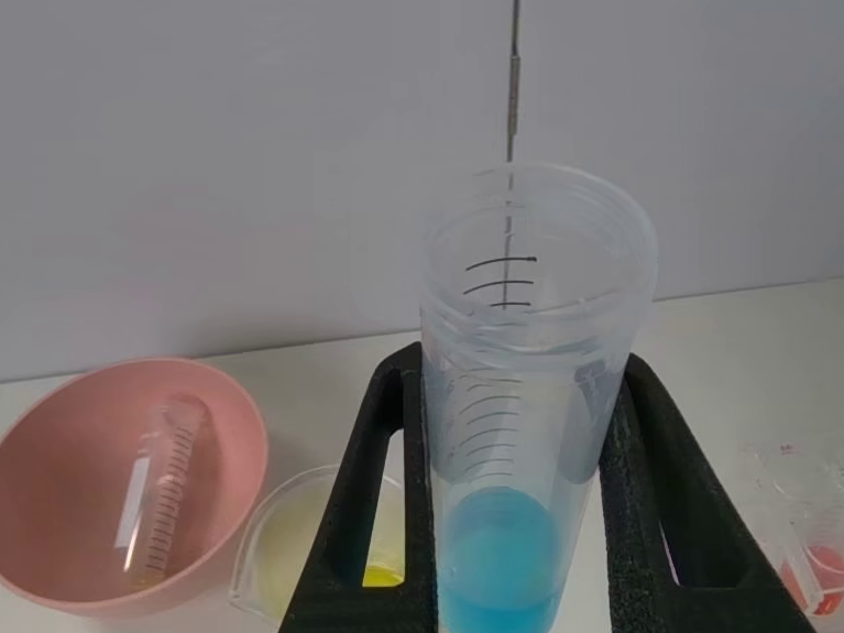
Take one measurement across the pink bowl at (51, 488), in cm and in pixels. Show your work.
Actual size ≈ 13.3 cm
Opposite edges: (4, 439), (238, 528)
Size in the image = √((238 - 4)² + (528 - 439)²) = 250 px
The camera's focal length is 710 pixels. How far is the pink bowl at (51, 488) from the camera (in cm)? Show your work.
Depth = focal length · actual size / size in the image = 710 · 13.3 / 250 = 37.8 cm
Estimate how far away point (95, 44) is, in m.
0.329
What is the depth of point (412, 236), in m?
0.450
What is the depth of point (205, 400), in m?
0.418
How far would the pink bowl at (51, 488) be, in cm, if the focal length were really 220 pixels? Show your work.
Depth = focal length · actual size / size in the image = 220 · 13.3 / 250 = 11.7 cm
